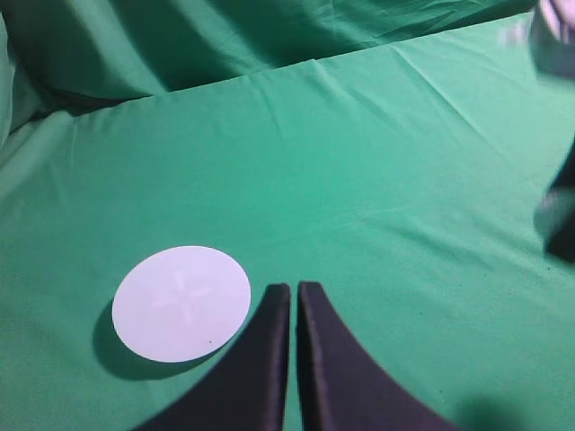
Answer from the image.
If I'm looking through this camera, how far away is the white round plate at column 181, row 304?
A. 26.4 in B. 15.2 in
B
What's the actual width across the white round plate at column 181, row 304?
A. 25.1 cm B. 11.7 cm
B
